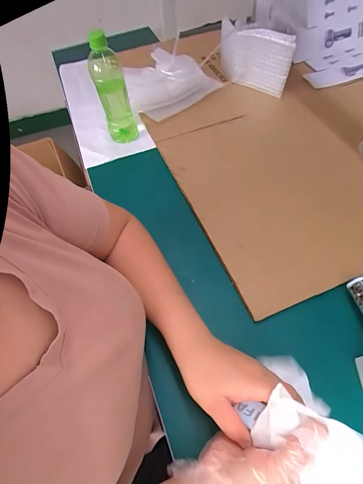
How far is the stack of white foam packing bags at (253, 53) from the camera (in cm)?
64.8
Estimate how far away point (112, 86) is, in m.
0.540
